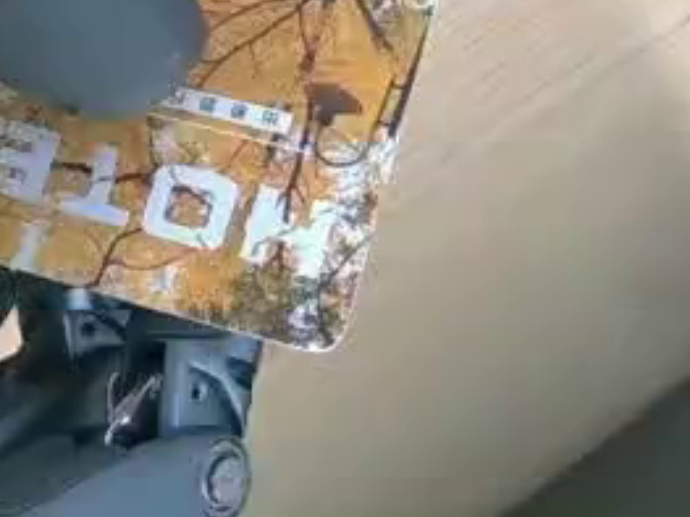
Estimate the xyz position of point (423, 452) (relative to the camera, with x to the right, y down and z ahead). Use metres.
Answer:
(0.026, 0.068, 0.411)

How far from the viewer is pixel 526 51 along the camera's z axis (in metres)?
0.367

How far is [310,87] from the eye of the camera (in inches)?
4.91

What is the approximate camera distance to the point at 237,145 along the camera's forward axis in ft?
0.407

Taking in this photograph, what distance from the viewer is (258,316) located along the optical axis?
4.84 inches

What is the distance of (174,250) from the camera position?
12.3cm

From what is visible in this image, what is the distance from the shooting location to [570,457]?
434 mm

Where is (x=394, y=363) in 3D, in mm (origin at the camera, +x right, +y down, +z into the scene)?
(15, 35, 393)

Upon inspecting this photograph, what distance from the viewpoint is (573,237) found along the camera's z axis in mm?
401

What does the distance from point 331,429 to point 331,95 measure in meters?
0.279

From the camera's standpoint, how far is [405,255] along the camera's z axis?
0.378 meters

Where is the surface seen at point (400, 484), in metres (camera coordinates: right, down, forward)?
(0.018, 0.080, 0.413)

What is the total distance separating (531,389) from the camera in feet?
1.371
